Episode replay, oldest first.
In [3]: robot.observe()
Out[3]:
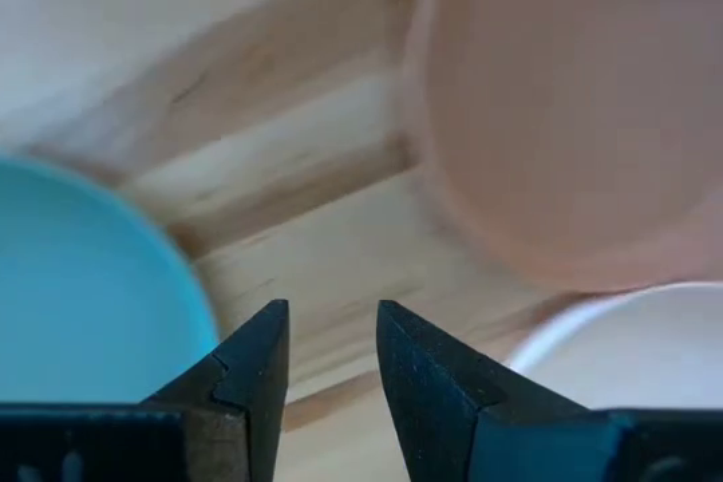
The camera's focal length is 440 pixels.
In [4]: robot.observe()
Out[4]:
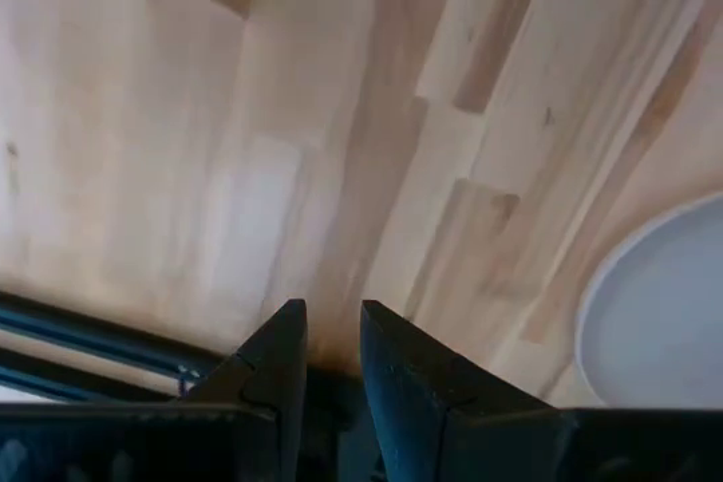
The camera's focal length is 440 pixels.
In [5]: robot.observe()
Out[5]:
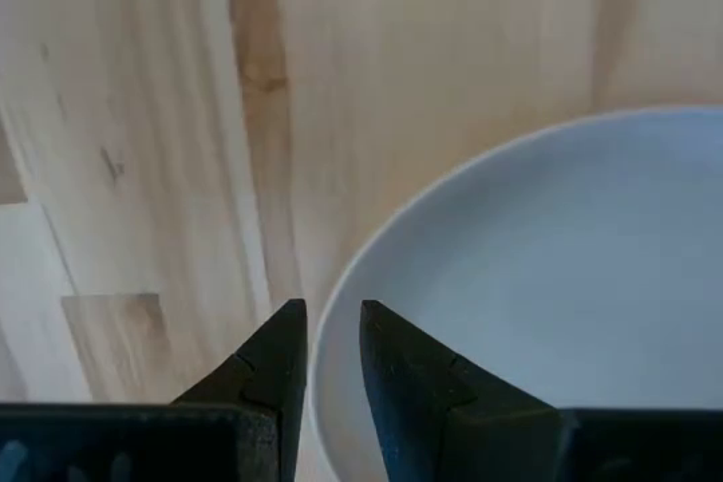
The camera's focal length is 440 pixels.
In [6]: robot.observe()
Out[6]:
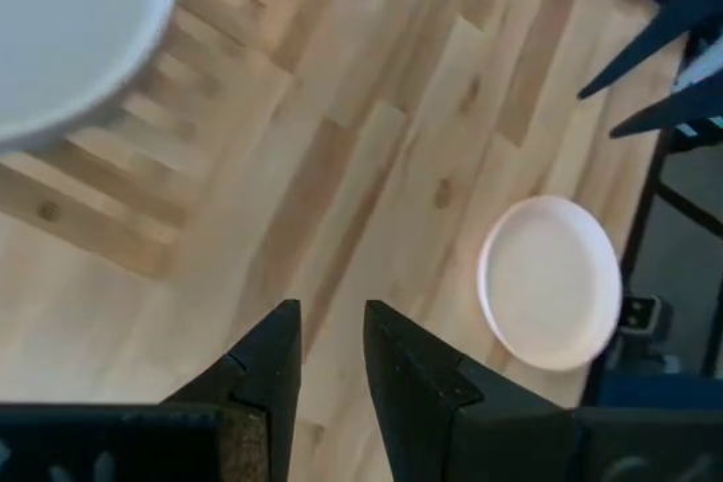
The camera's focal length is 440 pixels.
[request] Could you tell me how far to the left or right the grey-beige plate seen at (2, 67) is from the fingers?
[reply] left 13.4 cm
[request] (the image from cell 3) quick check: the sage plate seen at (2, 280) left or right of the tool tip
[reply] left
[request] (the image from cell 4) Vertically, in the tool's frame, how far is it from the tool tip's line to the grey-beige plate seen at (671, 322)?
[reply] down 10.0 cm
